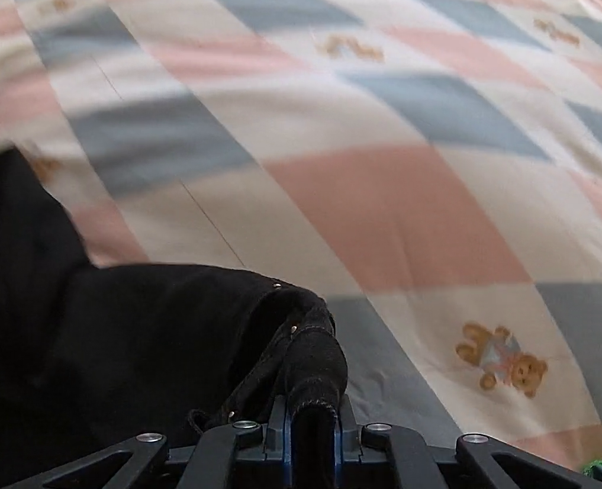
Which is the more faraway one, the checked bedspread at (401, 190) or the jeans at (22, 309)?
the checked bedspread
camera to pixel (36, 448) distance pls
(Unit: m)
0.193 metres
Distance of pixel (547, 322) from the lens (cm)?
30.6 centimetres
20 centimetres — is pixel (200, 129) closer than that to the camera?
no
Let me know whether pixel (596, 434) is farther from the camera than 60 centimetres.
no
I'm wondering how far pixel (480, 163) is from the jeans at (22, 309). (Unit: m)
0.347 metres
